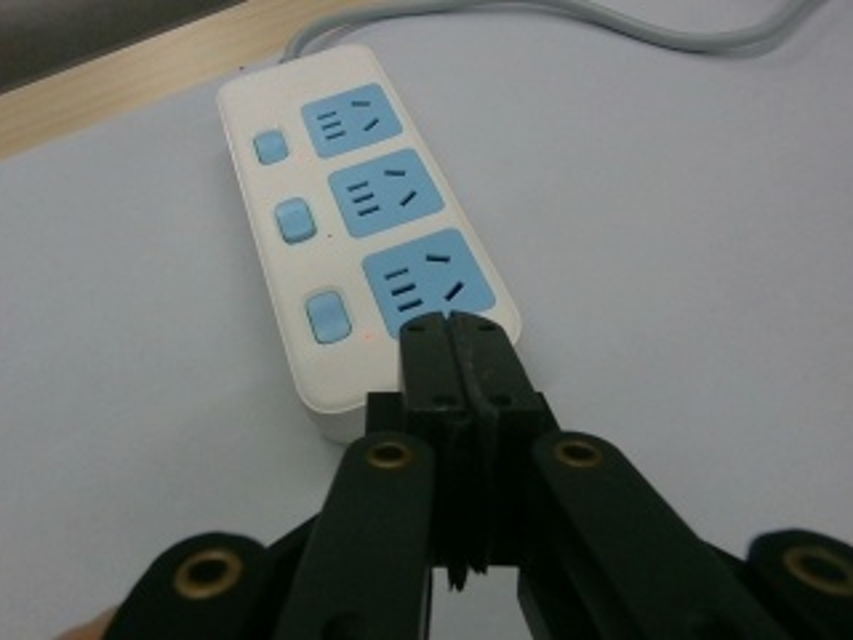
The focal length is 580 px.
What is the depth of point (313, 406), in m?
0.17
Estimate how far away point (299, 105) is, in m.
0.23
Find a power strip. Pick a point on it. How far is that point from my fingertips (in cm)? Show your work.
Where the fingertips would meet: at (449, 358), depth ≈ 11.4 cm
Power strip: at (361, 228), depth ≈ 19.6 cm
Ahead = object depth - fingertip depth = 19.6 - 11.4 = 8.2 cm
Right of the fingertips ≈ -2.3 cm
Down from the fingertips ≈ -3.9 cm
Straight-line distance = √(ahead² + right² + down²) = √(8.2² + (-2.3)² + (-3.9)²) = 9.4 cm
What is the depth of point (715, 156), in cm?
23.6
